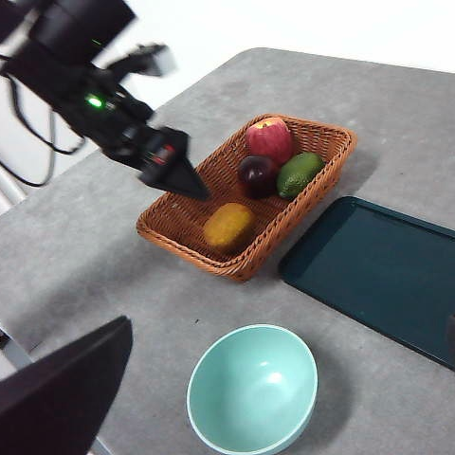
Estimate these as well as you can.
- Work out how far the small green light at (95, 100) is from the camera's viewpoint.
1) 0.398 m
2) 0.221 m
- 1
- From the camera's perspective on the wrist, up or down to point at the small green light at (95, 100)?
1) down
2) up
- 2
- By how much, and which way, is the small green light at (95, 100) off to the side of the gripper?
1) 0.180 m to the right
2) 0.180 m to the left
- 2
